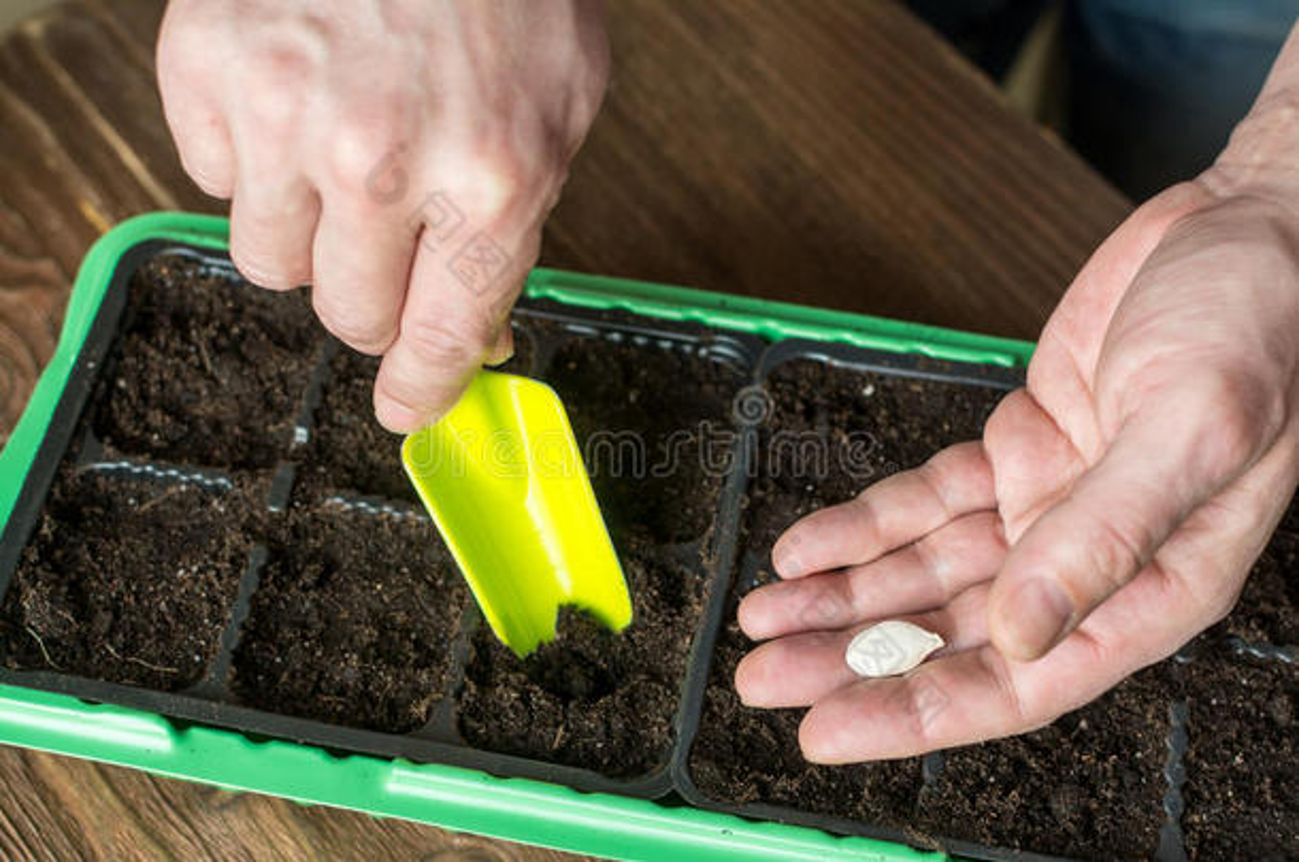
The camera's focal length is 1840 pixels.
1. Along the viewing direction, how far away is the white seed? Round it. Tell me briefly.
About 40cm from the camera.
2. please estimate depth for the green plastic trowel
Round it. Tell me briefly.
I'd estimate 44cm.
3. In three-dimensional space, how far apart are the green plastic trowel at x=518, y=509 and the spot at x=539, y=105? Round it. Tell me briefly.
It comes to 12cm.
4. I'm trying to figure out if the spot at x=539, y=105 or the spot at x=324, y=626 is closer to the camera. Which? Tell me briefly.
Should be the spot at x=539, y=105.
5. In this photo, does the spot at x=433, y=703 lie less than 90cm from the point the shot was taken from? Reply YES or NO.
YES
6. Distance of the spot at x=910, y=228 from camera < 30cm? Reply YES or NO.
NO
